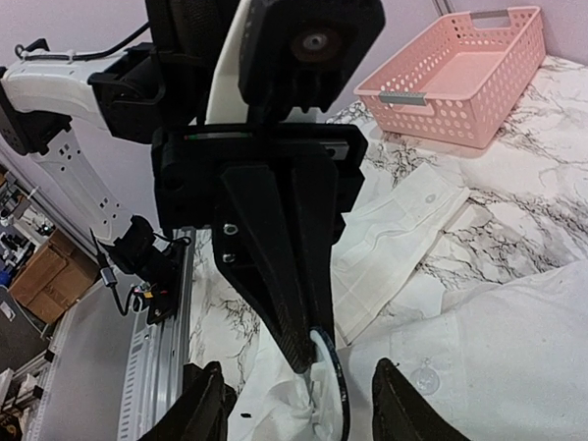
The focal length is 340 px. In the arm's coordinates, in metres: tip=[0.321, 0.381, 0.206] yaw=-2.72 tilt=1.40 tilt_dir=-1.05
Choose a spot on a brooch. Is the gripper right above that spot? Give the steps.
Brooch: at (336, 387)
Spot straight below the gripper: (315, 387)
Offset right in the picture ≈ 0.009 m
Offset up in the picture ≈ -0.003 m
Picture right, in the arm's axes = (cos(yaw), sin(yaw)) = (cos(-2.72), sin(-2.72)) = (-0.912, -0.409)
Picture up, in the arm's axes = (-sin(yaw), cos(yaw)) = (0.409, -0.912)
Move = offset right × picture right + offset up × picture up = 0.009 × (-0.912, -0.409) + (-0.003) × (0.409, -0.912) = (-0.009, -0.001) m
Goal = tip + move = (0.321, 0.381) + (-0.009, -0.001) = (0.312, 0.380) m
Length of the move = √((-0.009)² + (-0.001)²) = 0.009 m
Lined up (within 0.02 m)? 0.009 < 0.02, so yes
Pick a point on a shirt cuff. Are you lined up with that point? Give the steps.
Shirt cuff: at (410, 220)
Spot straight below the gripper: (315, 387)
Offset right in the picture ≈ 0.043 m
Offset up in the picture ≈ 0.224 m
Picture right, in the arm's axes = (cos(yaw), sin(yaw)) = (cos(-2.72), sin(-2.72)) = (-0.912, -0.409)
Picture up, in the arm's axes = (-sin(yaw), cos(yaw)) = (0.409, -0.912)
Move = offset right × picture right + offset up × picture up = 0.043 × (-0.912, -0.409) + 0.224 × (0.409, -0.912) = (0.052, -0.222) m
Goal = tip + move = (0.321, 0.381) + (0.052, -0.222) = (0.373, 0.159) m
Length of the move = √(0.052² + (-0.222)²) = 0.228 m
Lined up (within 0.02 m)? 0.228 ≥ 0.02, so no
